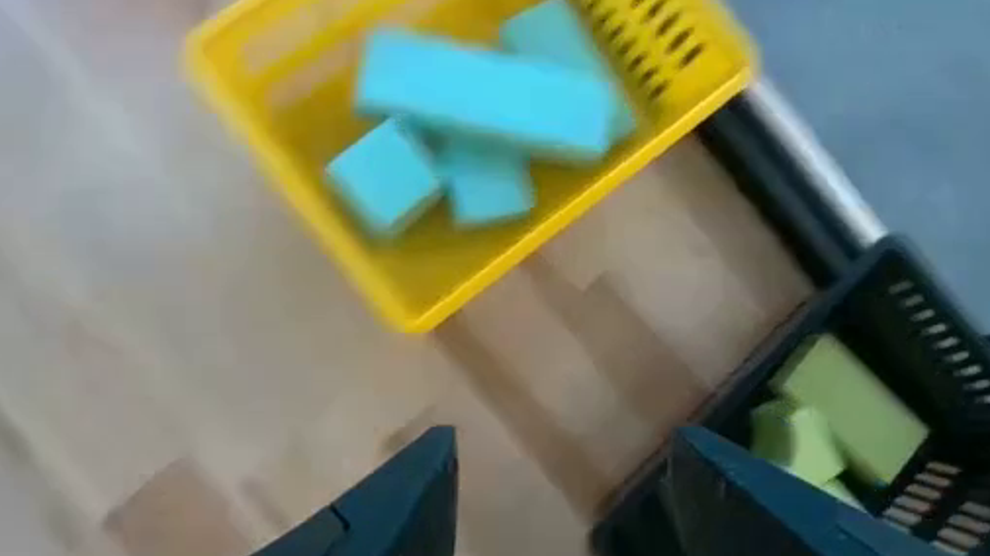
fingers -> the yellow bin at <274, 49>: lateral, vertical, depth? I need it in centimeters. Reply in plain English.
The three-part move needed to put the fingertips on the yellow bin is 10.0 centimetres left, 7.5 centimetres up and 16.5 centimetres forward.
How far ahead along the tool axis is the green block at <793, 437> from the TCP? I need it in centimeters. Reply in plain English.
The approach-axis offset between the TCP and the green block at <793, 437> is 11.2 centimetres.
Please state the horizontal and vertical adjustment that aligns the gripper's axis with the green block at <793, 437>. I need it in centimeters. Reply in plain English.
Aligning the claw with the green block at <793, 437> in the gripper's frame takes 9.4 centimetres right and 6.0 centimetres down.
